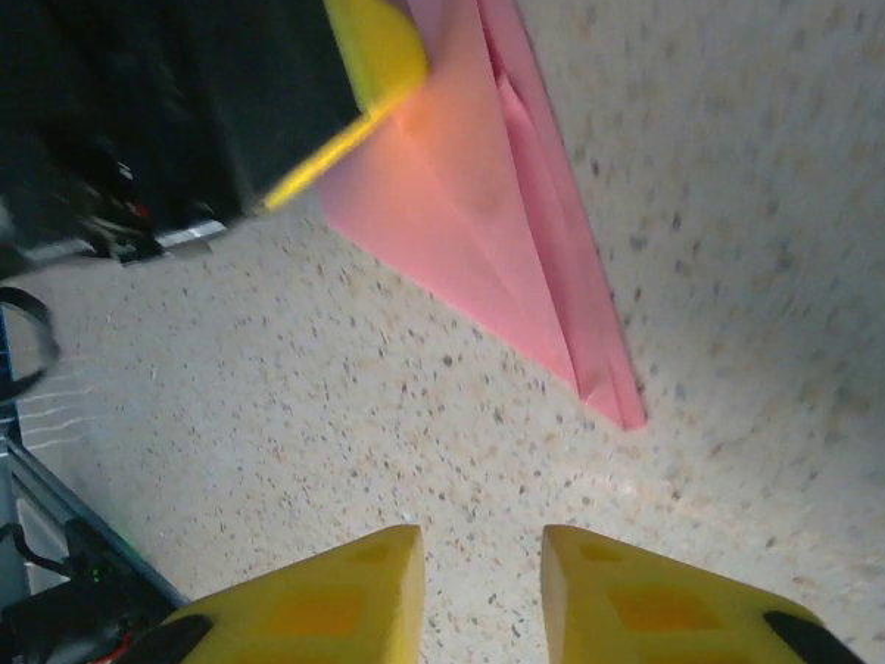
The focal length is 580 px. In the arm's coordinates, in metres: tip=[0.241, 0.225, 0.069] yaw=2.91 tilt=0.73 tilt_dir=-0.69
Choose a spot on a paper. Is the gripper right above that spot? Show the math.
Paper: at (460, 193)
Where the gripper would land: (644, 447)
Offset right in the image ≈ -0.057 m
Offset up in the image ≈ 0.065 m
Image right, in the arm's axes = (cos(yaw), sin(yaw)) = (cos(2.91), sin(2.91)) = (-0.973, 0.230)
Image up, in the arm's axes = (-sin(yaw), cos(yaw)) = (-0.230, -0.973)
Move = offset right × image right + offset up × image up = -0.057 × (-0.973, 0.230) + 0.065 × (-0.230, -0.973) = (0.041, -0.076) m
Goal = tip + move = (0.241, 0.225) + (0.041, -0.076) = (0.282, 0.149) m
Length of the move = √(0.041² + (-0.076)²) = 0.086 m
Lined up (within 0.02 m)? 0.086 ≥ 0.02, so no
